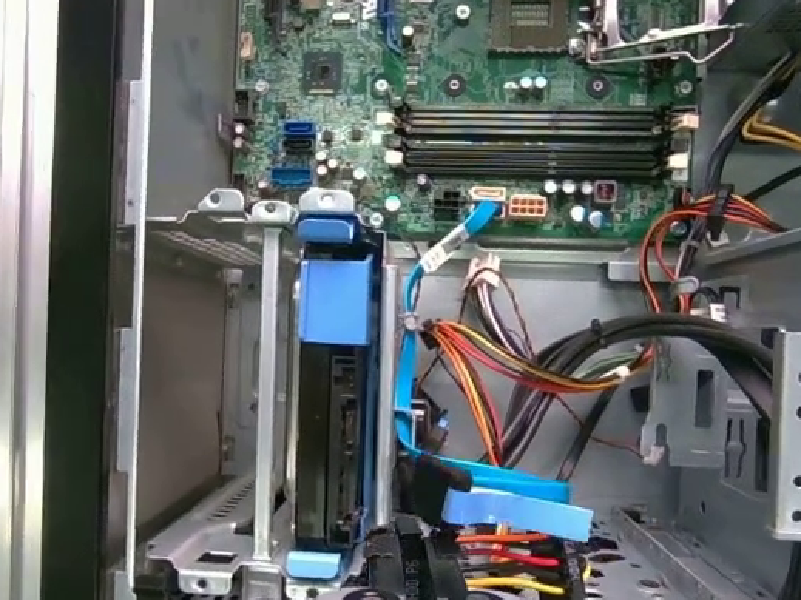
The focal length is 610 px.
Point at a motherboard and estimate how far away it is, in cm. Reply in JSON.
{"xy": [429, 88], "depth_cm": 32.6}
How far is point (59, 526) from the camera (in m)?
0.183
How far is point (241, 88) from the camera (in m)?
0.335
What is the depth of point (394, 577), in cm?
13.2
